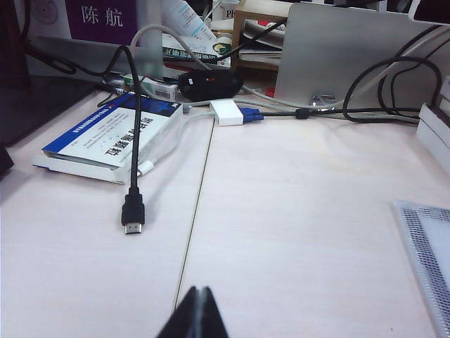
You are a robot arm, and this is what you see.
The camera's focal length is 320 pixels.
Picture-wise, does getting the file bag @ [428, 253] to the blue-and-white box @ [113, 138] require moving it down or up? Format: JSON Answer: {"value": "up"}
Getting the file bag @ [428, 253] to the blue-and-white box @ [113, 138] means moving it which way on screen, right or left? Format: JSON Answer: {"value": "left"}
Does moving the gripper forward 29 centimetres result in the fingertips stopping short of the file bag @ [428, 253]? Format: JSON Answer: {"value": false}
